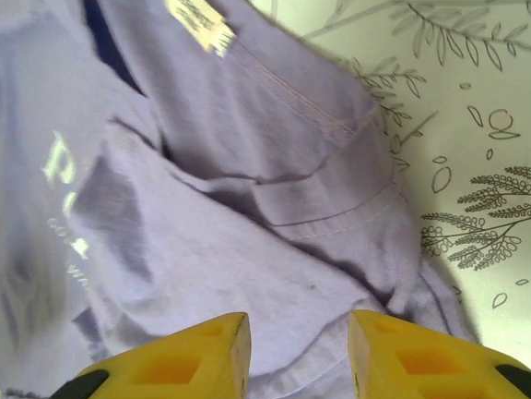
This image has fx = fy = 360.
What is the separation between the fingertips and the small white sewn-in tag at (188,7)?
[1] 88 millimeters
[2] 143 millimeters
2
